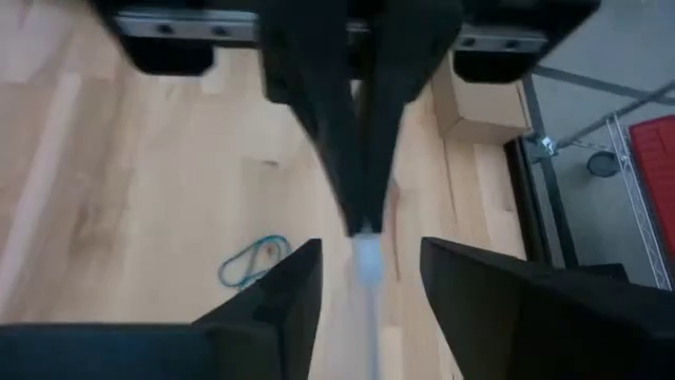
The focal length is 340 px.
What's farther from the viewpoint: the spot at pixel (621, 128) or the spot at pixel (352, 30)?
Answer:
The spot at pixel (621, 128).
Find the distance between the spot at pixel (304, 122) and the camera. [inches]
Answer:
5.9 in.
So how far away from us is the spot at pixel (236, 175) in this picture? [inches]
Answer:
14.2 in.
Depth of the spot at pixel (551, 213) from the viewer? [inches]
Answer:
55.6 in.
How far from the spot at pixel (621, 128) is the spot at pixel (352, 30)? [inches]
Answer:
56.3 in.
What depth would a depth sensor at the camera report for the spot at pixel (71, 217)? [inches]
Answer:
11.9 in.
